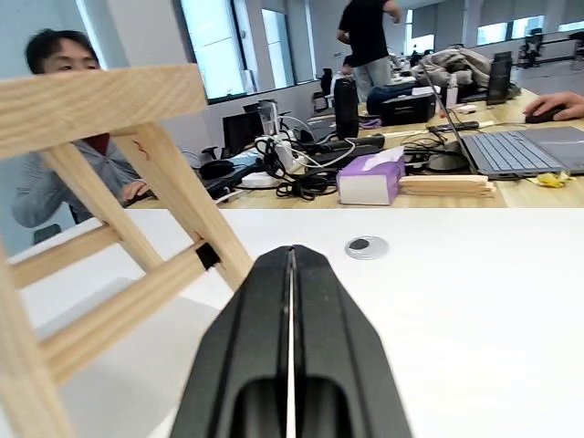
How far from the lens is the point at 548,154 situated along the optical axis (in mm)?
533

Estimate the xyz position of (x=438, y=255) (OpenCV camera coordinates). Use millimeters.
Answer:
(176, 23, 331)

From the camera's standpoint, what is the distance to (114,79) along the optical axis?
121 millimetres

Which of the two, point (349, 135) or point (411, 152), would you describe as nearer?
point (411, 152)

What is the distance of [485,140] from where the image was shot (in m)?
0.690

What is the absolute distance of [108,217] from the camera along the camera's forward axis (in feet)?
0.889

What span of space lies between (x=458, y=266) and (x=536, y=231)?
12.2cm

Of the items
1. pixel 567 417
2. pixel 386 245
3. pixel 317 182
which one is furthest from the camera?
pixel 317 182

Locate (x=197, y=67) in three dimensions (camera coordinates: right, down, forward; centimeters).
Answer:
(-5.2, -9.3, 15.3)

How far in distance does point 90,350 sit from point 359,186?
0.451 m

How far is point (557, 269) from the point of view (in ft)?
0.898

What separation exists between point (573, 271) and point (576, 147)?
443mm

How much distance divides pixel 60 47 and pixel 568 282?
1227mm

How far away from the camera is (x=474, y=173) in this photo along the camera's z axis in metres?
0.530

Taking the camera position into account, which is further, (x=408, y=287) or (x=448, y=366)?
(x=408, y=287)

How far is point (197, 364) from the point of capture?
0.190 feet

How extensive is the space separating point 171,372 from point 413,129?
1079 mm

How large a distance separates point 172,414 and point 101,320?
0.384 feet

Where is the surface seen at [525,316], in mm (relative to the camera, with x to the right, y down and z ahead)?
(200, 69, 237)

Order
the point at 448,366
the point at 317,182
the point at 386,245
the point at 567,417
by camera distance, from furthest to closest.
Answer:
the point at 317,182, the point at 386,245, the point at 448,366, the point at 567,417

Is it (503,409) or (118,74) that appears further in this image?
(503,409)

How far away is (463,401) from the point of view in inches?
7.33

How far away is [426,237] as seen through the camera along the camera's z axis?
369 millimetres
